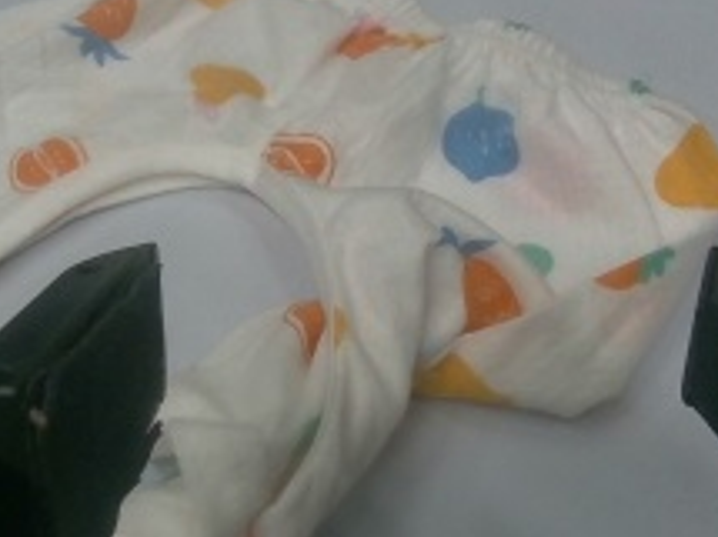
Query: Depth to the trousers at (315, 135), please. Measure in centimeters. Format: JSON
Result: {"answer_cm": 24.6}
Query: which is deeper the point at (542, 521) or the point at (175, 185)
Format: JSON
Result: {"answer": "point at (175, 185)"}
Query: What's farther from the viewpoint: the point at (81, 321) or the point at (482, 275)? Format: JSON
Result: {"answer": "point at (482, 275)"}
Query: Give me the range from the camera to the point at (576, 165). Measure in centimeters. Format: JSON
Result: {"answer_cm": 23.9}
